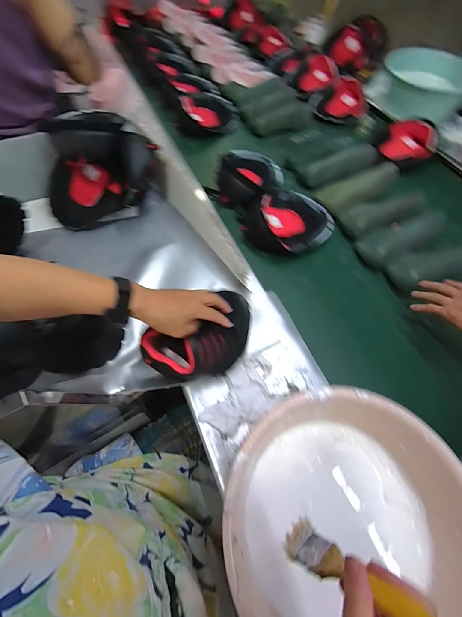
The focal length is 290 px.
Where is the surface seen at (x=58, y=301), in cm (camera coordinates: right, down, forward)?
(-20.5, -0.8, 34.9)

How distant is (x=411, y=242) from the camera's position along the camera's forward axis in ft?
2.35

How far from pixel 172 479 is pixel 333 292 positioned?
1.740 ft

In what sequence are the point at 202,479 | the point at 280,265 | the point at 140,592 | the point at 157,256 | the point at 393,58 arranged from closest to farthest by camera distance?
the point at 140,592, the point at 202,479, the point at 157,256, the point at 280,265, the point at 393,58

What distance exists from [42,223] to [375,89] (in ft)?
4.35

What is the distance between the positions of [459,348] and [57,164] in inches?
38.13

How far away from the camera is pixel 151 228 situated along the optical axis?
718 millimetres

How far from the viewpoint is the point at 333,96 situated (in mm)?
1126

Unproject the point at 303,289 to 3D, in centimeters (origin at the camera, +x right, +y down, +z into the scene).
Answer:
(18.2, -4.8, 74.3)

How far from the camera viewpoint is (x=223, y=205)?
800mm

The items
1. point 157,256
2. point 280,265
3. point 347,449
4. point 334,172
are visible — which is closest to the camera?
point 347,449

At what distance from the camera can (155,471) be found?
18.79 inches

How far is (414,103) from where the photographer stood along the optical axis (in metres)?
1.12

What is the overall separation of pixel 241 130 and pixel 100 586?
1.17 m

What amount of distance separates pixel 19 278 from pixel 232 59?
4.400 feet

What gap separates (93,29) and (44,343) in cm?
163.9

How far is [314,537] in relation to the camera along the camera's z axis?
316 millimetres

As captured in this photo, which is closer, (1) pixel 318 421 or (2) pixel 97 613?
(2) pixel 97 613

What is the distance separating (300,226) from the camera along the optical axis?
31.05 inches

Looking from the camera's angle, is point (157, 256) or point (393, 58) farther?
point (393, 58)

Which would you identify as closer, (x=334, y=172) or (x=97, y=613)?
(x=97, y=613)

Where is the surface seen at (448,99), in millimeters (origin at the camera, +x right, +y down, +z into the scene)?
(779, -745, 1051)

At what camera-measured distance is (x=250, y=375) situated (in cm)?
53.8
